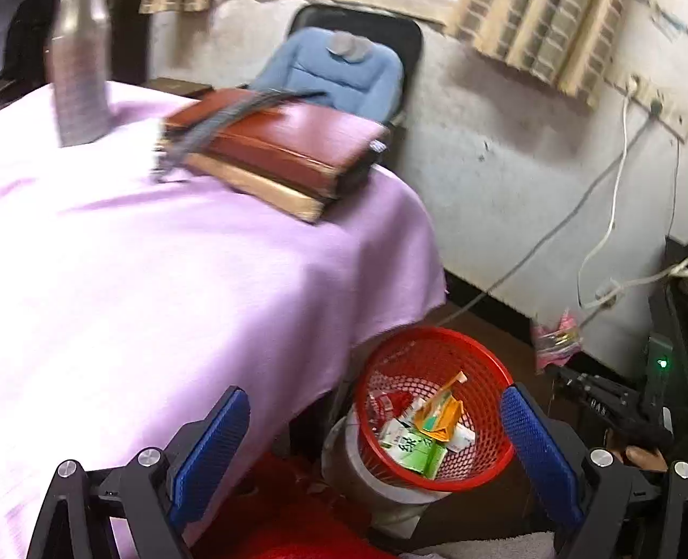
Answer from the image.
> Estimate the distance that separates the spot at (397,29) and the bin at (434,405).
Roughly 931 mm
> How far does the spot at (493,350) lie from the point of view of this shot?
Roughly 1093 mm
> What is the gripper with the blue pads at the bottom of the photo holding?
Nothing, it's empty.
> Say the depth of the bin at (434,405).
Roughly 388 mm
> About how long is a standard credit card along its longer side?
About 8.6 centimetres.
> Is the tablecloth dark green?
No, it's light purple.
> Between the spot at (274,183) and the spot at (589,80), which is at greater depth?
The spot at (589,80)
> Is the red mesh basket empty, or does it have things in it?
It has things in it.
